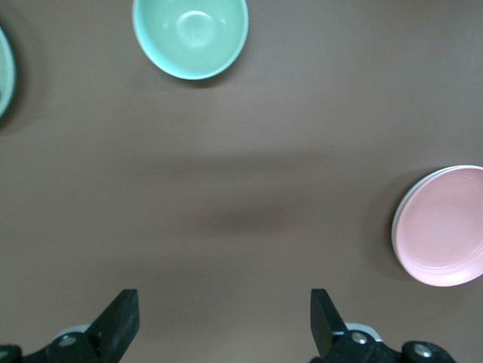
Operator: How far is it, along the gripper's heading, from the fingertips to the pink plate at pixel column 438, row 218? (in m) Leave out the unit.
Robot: 0.304
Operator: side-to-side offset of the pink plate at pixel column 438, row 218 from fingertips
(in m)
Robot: right: 0.324
